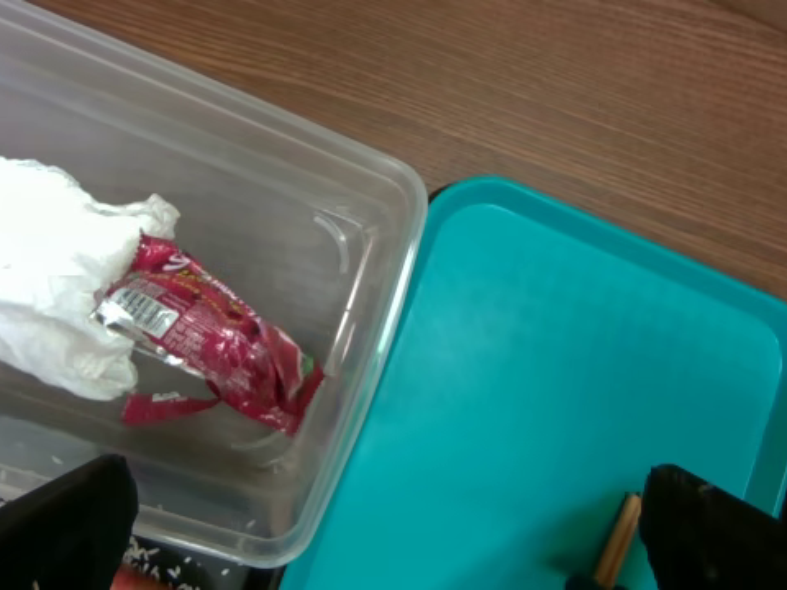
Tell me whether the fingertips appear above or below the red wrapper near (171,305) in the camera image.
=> below
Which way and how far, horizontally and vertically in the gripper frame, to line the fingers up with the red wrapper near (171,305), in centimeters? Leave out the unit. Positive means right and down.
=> (-10, 4)
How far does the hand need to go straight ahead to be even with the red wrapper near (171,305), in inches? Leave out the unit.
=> 6
